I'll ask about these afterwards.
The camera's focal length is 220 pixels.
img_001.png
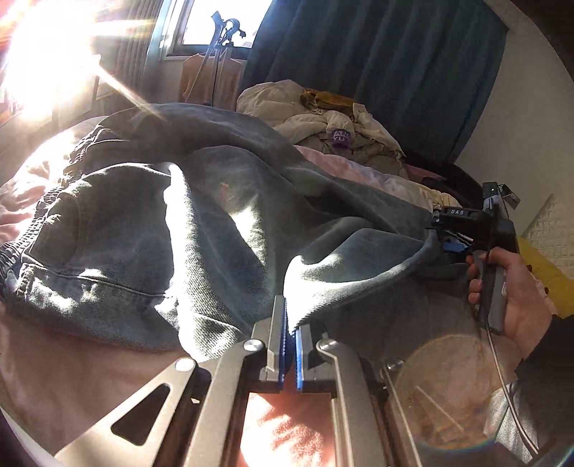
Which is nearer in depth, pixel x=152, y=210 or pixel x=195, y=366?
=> pixel x=195, y=366
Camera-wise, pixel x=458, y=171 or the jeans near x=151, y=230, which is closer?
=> jeans near x=151, y=230
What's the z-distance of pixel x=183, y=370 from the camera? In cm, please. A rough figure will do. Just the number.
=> 6
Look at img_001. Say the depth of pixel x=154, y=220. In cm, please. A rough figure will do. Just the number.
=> 20
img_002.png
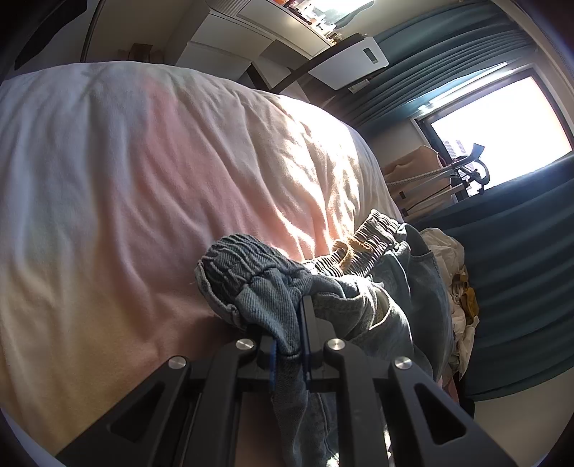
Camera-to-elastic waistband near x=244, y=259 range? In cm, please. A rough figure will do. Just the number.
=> 12
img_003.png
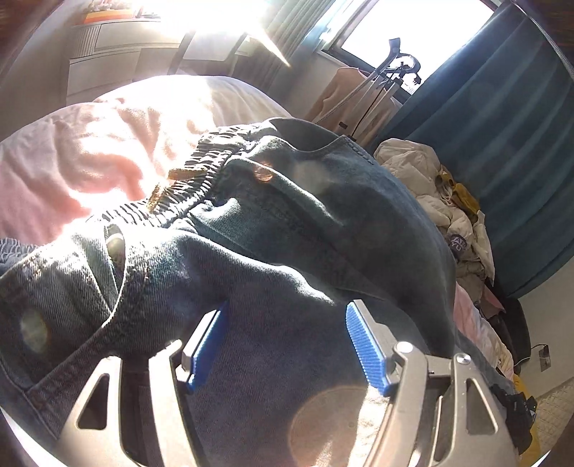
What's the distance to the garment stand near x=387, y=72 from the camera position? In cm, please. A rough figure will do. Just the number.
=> 73
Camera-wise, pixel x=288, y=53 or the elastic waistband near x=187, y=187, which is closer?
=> elastic waistband near x=187, y=187
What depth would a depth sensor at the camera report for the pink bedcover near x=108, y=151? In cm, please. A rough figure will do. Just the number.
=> 15
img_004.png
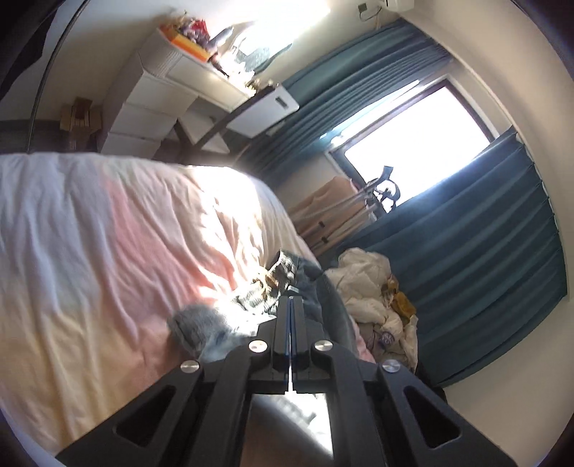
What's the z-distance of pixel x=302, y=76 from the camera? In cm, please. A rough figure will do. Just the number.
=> 141
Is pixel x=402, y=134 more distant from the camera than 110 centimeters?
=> yep
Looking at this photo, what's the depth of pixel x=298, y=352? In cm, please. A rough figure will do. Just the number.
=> 8
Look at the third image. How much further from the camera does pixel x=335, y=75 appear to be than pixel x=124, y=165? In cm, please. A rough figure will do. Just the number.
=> 79
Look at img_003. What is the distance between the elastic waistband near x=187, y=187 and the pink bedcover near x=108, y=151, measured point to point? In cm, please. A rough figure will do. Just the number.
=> 11
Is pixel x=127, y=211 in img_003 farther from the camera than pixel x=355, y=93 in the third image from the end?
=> nope
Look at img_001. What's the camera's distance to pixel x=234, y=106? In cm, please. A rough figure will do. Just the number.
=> 114
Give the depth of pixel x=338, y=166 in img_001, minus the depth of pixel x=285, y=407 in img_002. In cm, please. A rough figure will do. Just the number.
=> 38
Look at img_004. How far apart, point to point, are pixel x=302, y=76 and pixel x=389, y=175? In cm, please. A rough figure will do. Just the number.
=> 109
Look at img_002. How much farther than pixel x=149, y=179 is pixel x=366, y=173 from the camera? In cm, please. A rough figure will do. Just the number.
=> 26
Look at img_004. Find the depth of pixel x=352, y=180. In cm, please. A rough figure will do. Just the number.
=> 157
